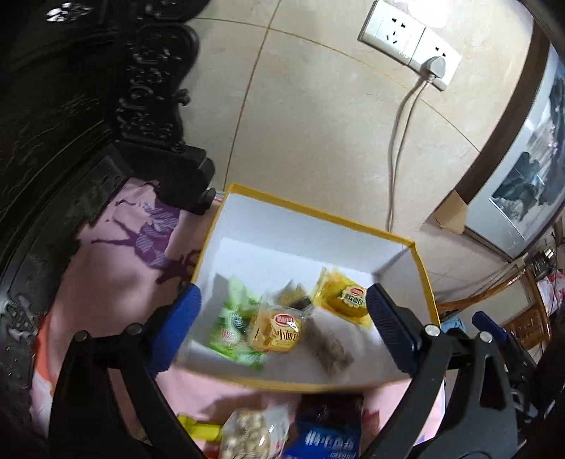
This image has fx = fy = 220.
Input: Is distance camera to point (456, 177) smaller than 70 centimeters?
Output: Yes
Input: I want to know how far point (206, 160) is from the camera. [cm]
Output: About 32.3 centimeters from the camera.
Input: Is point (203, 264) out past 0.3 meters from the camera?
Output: No
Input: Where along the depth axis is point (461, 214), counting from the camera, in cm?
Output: That's 36.5 centimeters.
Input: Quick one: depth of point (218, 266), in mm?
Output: That's 321 millimeters.
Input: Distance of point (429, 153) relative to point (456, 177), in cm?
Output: My estimate is 11.1 centimeters.
